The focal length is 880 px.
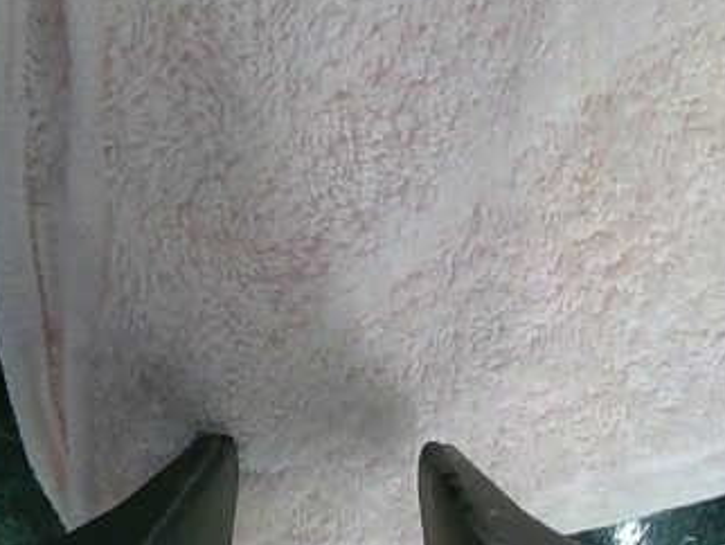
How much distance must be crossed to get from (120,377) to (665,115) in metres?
0.102

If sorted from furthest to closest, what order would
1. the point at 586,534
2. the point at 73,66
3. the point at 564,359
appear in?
1. the point at 586,534
2. the point at 564,359
3. the point at 73,66

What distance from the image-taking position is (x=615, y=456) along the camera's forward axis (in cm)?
18.8

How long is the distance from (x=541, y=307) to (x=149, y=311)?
0.071 metres

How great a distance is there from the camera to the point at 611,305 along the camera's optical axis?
168 millimetres

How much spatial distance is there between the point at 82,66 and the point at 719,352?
13.8 centimetres

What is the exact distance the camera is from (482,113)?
141 mm

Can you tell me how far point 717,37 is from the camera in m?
0.155

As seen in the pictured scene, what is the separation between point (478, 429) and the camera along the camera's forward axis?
16.7 cm

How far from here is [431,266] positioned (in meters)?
0.149

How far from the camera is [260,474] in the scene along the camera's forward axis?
0.150 m

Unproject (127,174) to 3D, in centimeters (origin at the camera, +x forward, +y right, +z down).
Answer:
(12.2, -3.3, -1.3)

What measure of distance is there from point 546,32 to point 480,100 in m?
0.014

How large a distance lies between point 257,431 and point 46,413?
0.115ft

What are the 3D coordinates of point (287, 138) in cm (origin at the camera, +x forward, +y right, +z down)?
(12.9, -1.1, -1.9)

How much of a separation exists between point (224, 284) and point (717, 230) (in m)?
0.097

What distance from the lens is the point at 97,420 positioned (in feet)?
0.439

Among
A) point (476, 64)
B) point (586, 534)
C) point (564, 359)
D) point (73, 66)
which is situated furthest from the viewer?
point (586, 534)

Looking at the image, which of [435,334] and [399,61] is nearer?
[399,61]

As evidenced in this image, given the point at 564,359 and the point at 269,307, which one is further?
the point at 564,359

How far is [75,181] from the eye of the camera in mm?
120

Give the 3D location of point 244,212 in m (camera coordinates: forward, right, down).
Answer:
(0.131, -0.018, -0.009)

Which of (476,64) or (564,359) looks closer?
(476,64)
